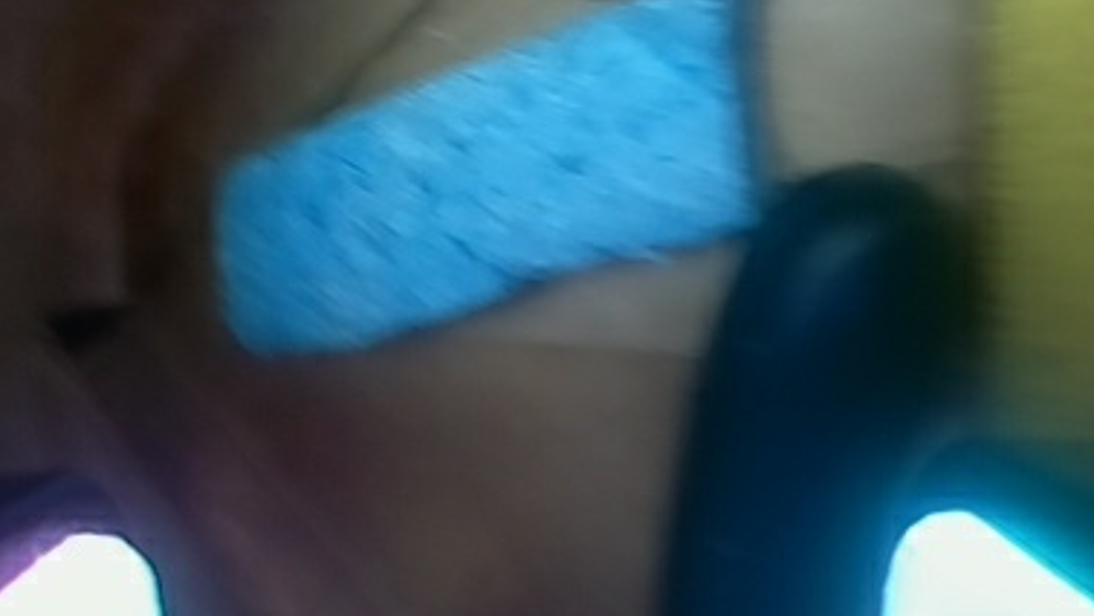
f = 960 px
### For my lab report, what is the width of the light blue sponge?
2.4 centimetres

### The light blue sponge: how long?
6.4 centimetres

